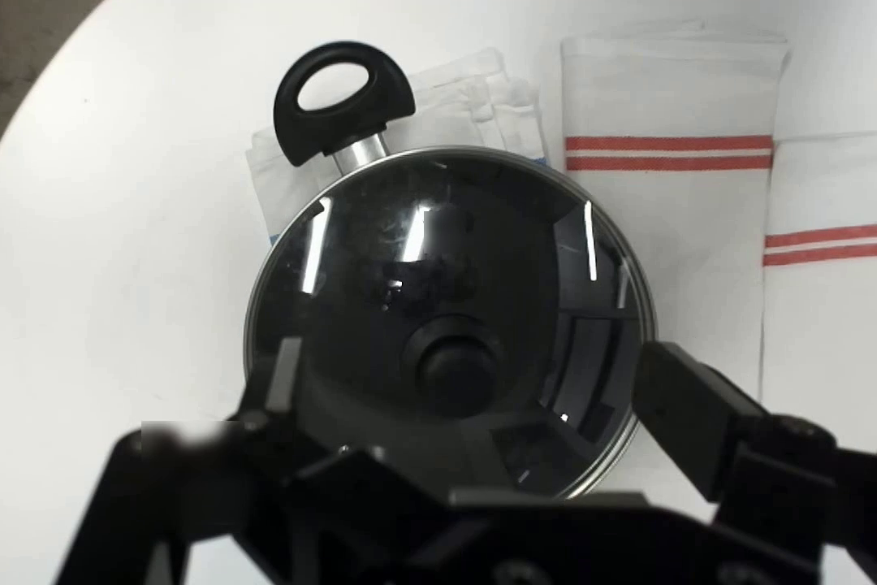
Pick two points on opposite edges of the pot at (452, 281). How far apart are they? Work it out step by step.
Physical size ≈ 23.6 cm
Edge pixels: (300, 212), (630, 436)
Size in the image = √((630 - 300)² + (436 - 212)²) = 399 px
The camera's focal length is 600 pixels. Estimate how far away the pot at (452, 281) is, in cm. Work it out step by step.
Distance from the camera = focal length × physical size / size in the image = 600 × 23.6 / 399 = 35.5 cm
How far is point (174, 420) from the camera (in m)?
0.506
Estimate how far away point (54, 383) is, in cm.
50.4
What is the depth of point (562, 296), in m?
0.356
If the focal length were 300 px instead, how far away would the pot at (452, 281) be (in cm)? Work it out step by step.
Distance from the camera = focal length × physical size / size in the image = 300 × 23.6 / 399 = 17.7 cm
